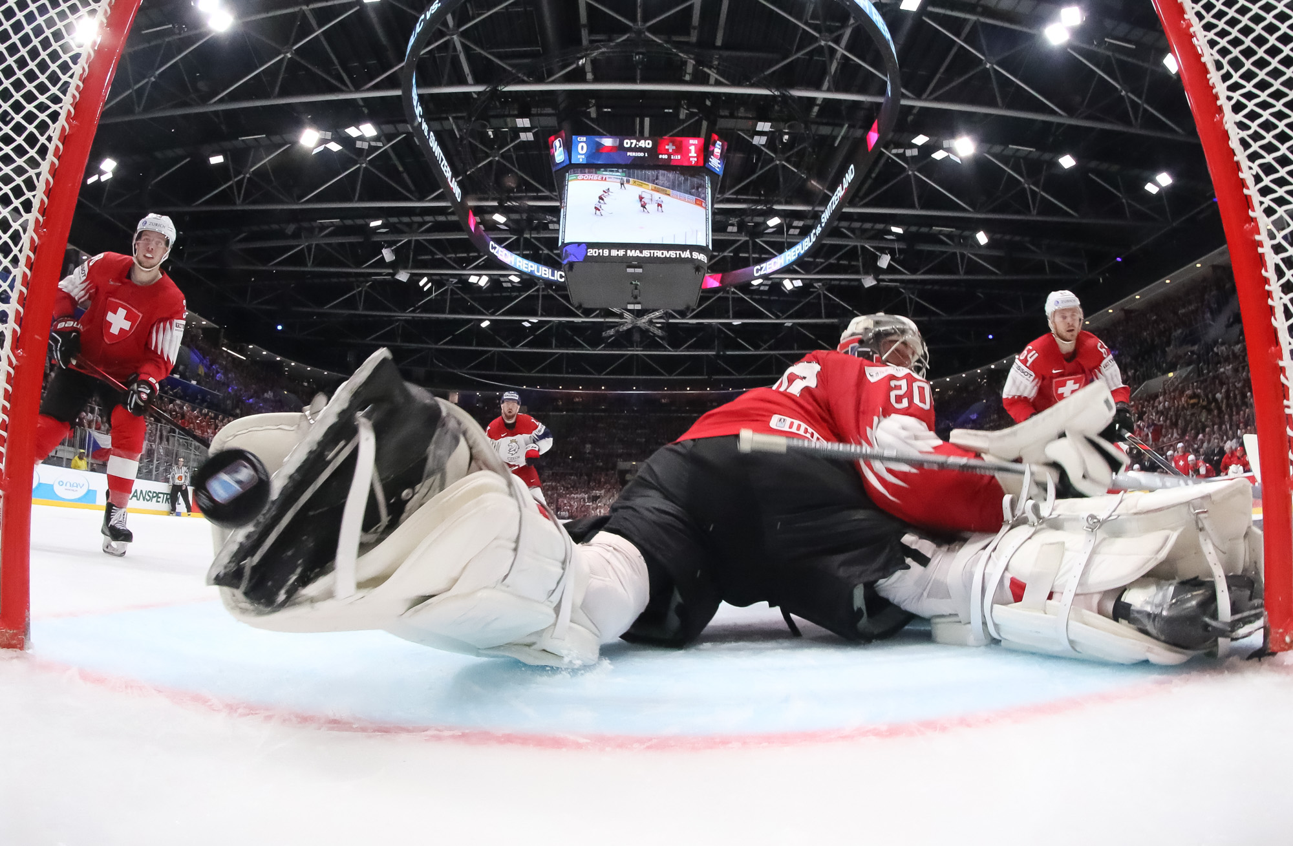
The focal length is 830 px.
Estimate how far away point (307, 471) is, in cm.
97.3
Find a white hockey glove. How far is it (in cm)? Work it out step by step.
Pixel: (1056, 445)
Endpoints: (953, 443), (1121, 450)
Apparent size = sqrt((1121 - 953)^2 + (450 - 443)^2) = 168 px
Physical size ≈ 31.5 cm
Distance = focal length * physical size / apparent size = 830 * 31.5 / 168 = 155.6 cm
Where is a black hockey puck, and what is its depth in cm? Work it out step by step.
Pixel: (231, 488)
Endpoints: (221, 525), (242, 449)
Apparent size = sqrt((242 - 221)^2 + (525 - 449)^2) = 79 px
Physical size ≈ 8.9 cm
Distance = focal length * physical size / apparent size = 830 * 8.9 / 79 = 93.5 cm
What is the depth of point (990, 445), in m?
1.581
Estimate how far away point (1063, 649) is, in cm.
134.1
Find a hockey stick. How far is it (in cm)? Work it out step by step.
Pixel: (935, 461)
Endpoints: (737, 441), (1202, 480)
Apparent size = sqrt((1202 - 737)^2 + (480 - 441)^2) = 467 px
Physical size ≈ 84.8 cm
Distance = focal length * physical size / apparent size = 830 * 84.8 / 467 = 150.7 cm
